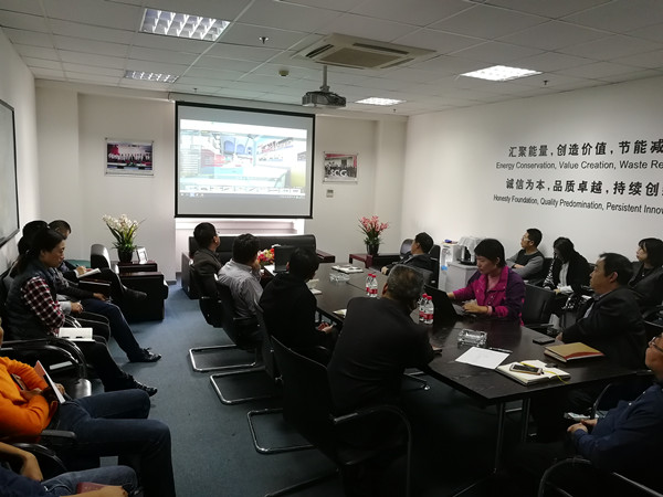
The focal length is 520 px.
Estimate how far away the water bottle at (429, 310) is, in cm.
338.8
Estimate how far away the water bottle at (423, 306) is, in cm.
321.1
